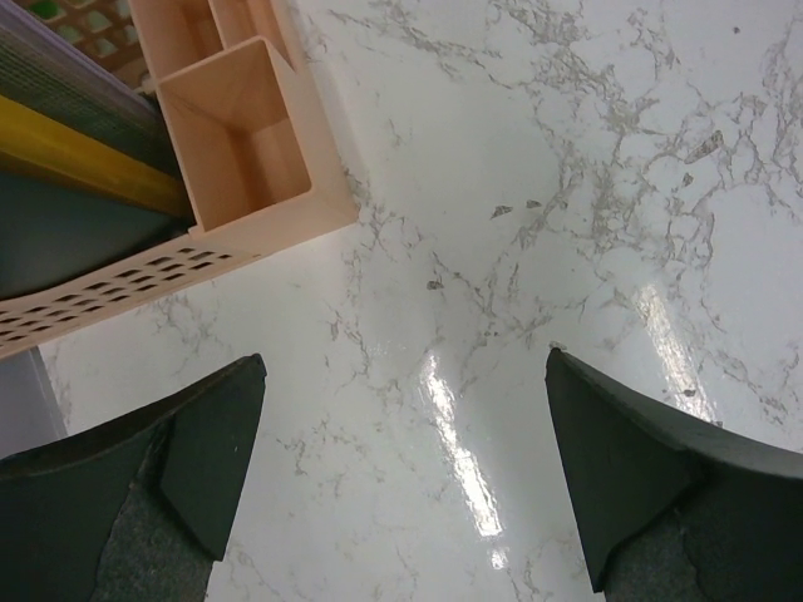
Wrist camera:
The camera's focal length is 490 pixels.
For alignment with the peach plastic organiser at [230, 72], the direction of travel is left.
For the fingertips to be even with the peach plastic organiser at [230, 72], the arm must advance 0.178 metres.
